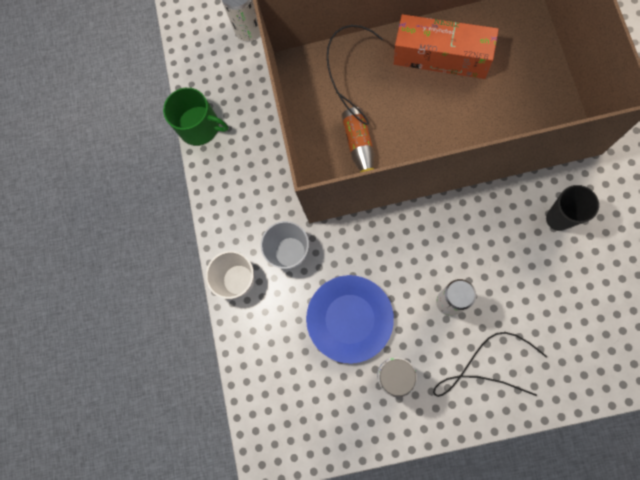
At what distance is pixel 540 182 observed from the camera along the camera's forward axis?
1.105 metres

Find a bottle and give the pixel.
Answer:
(358, 140)

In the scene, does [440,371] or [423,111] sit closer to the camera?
[440,371]

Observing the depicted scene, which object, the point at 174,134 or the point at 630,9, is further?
the point at 174,134

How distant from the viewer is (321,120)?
3.845 feet

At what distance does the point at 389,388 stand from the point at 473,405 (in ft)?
0.712

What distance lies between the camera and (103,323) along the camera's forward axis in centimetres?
182.6

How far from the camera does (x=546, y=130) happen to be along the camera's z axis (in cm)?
89.9

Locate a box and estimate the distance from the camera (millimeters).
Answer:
[445,46], 1100 millimeters

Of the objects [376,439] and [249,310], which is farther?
[249,310]

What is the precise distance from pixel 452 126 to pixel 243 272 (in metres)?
0.521

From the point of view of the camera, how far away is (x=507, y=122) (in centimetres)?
113.5

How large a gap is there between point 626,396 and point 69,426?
1.578m

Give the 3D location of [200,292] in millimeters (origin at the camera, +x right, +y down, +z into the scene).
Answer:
(-391, 172, 1819)

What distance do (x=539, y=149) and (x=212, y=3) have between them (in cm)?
78.5

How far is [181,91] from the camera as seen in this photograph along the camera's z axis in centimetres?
112.9

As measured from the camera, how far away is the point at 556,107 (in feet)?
3.715

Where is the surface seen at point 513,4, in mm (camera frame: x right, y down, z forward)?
(414, -504, 1190)

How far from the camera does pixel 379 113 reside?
1164mm
